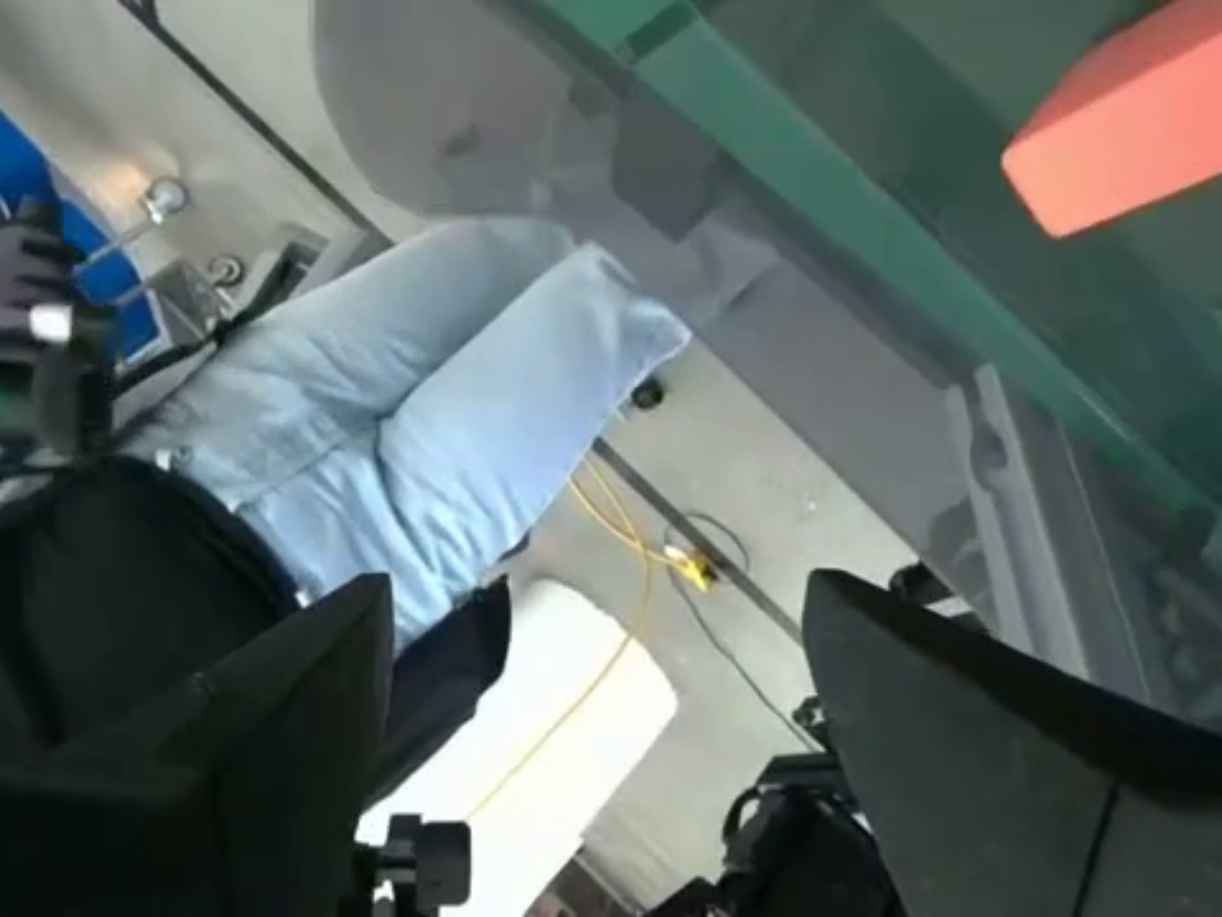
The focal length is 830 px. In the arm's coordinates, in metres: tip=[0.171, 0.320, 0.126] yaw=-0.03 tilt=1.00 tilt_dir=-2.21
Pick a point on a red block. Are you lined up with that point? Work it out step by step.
Red block: at (1200, 90)
Where the gripper would land if it went straight down: (998, 141)
Gap right in the picture ≈ 0.019 m
Gap up in the picture ≈ 0.040 m
Picture right, in the arm's axes = (cos(yaw), sin(yaw)) = (cos(-0.03), sin(-0.03)) = (1.000, -0.030)
Picture up, in the arm's axes = (-sin(yaw), cos(yaw)) = (0.030, 1.000)
Move = gap right * picture right + gap up * picture up = 0.019 * (1.000, -0.030) + 0.040 * (0.030, 1.000) = (0.020, 0.039) m
Target = tip + move = (0.171, 0.320) + (0.020, 0.039) = (0.191, 0.359) m
Length of the move = sqrt(0.020^2 + 0.039^2) = 0.044 m
Lined up (within 0.02 m)? 0.044 >= 0.02, so no
